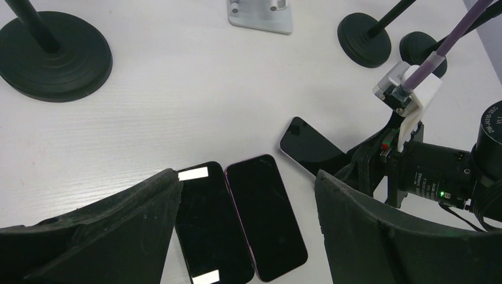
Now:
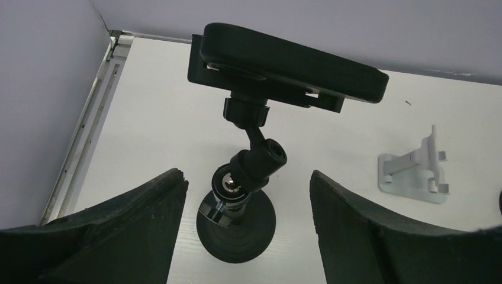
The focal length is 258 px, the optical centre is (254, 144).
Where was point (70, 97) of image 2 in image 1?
out of view
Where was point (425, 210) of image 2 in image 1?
[276, 40]
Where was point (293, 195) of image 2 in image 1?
[132, 31]
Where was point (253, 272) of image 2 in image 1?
[90, 108]
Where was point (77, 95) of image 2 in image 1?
out of view
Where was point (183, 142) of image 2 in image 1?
out of view
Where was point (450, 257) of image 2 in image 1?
on the gripper
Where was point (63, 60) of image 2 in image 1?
out of view
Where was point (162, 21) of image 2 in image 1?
out of view
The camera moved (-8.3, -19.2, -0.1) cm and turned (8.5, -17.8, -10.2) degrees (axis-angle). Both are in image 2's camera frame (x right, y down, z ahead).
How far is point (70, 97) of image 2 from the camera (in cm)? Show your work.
Match in image 1: out of view, so can't triangulate
Depth ≈ 41.3 cm
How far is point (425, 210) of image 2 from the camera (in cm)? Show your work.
Match in image 1: (276, 40)
Lens distortion: small
Corrected for the turn = (276, 40) rotated by (-8.5, 17.8, 10.2) degrees = (374, 88)
Disparity in y = 88 - 210 = -122 px
Pixels from centre = 88 - 144 = -56 px
Depth = (focal length × move down - pixels from centre × move ahead) / disparity = (258 × (-19.2) - (-56) × (-0.1)) / (-122) = (-4953.6 - 5.6) / (-122) = -4959.2 / (-122) = 40.6 cm
